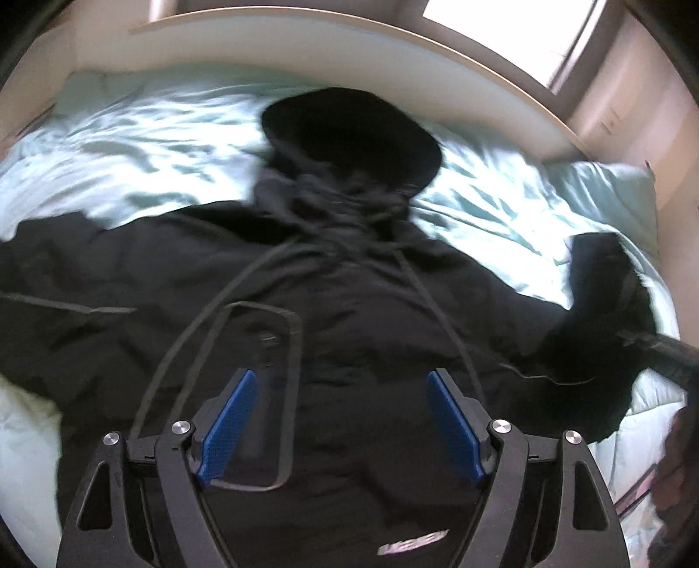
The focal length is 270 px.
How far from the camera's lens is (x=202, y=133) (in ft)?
1.150

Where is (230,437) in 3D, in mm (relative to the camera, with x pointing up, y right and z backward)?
(-47, -39, -77)

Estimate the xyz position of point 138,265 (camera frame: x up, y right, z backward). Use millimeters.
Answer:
(35, -221, -228)

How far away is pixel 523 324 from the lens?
312mm

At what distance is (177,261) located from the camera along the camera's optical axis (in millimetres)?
245

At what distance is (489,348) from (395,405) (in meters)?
0.142

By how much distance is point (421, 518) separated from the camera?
0.186 meters

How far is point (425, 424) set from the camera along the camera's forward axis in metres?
0.239

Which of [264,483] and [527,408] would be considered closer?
[264,483]

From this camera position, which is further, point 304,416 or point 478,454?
point 304,416

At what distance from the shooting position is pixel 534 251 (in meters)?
0.430

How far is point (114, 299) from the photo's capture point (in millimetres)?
203

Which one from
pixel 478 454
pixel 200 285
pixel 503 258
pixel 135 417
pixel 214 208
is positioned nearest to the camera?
pixel 478 454

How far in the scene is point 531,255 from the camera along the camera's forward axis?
1.389 feet

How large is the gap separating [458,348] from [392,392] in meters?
0.097

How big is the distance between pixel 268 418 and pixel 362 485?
103 mm

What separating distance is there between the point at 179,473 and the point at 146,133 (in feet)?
1.758

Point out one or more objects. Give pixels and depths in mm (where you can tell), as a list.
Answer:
- headboard (393, 57)
- bed (131, 144)
- hooded jacket (350, 332): 266 mm
